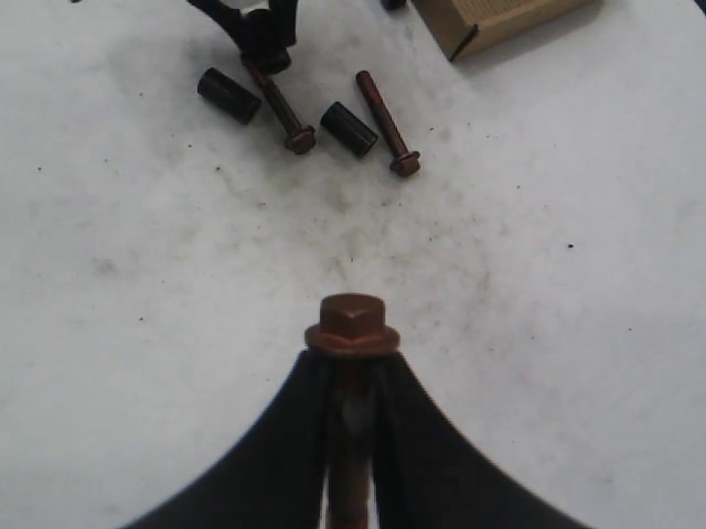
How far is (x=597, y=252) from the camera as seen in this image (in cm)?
35.3

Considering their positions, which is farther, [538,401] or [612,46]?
[612,46]

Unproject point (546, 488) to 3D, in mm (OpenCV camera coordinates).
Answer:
(109, 141, 309)

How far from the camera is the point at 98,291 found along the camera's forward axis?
28.8 cm

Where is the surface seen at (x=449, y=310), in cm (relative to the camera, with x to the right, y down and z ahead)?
(5.7, 4.2, 32.4)

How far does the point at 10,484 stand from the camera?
0.260 meters

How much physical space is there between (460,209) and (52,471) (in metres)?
0.263

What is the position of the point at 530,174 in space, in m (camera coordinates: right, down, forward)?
(0.116, -0.044, 0.358)

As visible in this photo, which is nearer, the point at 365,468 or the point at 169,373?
the point at 365,468

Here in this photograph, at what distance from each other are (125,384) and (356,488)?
20.7 cm

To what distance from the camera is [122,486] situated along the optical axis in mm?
269

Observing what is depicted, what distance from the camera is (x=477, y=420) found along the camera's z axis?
1.019 feet

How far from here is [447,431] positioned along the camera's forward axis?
8.4cm

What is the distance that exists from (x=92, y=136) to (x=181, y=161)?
50 millimetres

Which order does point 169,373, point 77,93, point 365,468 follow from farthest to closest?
point 77,93, point 169,373, point 365,468

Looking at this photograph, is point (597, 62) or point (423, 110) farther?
point (597, 62)

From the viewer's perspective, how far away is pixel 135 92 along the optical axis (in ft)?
1.046

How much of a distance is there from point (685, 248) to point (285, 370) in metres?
0.278

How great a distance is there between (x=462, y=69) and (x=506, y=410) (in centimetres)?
22.1

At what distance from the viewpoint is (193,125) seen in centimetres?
32.1

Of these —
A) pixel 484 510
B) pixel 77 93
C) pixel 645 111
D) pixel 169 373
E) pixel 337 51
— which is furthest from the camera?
pixel 645 111

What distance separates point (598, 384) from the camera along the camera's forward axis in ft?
1.085

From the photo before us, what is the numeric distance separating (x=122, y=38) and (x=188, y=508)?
326 mm
